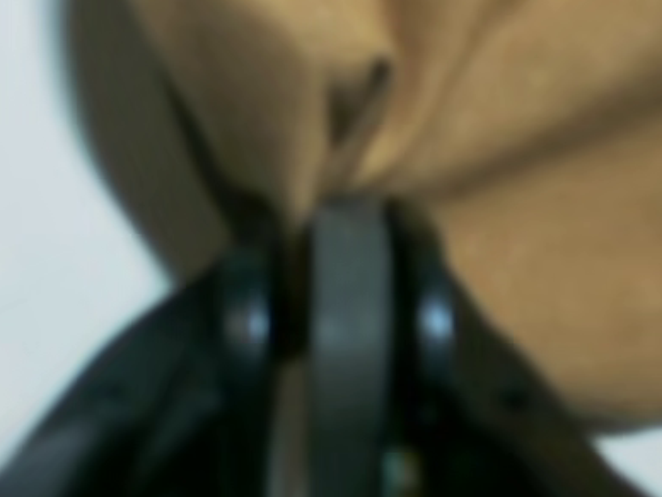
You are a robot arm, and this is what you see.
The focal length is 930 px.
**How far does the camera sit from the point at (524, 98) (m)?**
0.124

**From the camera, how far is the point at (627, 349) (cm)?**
13.4

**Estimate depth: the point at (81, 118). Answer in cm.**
11.6

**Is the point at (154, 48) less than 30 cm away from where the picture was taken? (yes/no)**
Yes

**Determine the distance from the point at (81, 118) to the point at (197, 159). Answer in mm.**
15

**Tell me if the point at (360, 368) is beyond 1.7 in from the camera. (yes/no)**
Yes

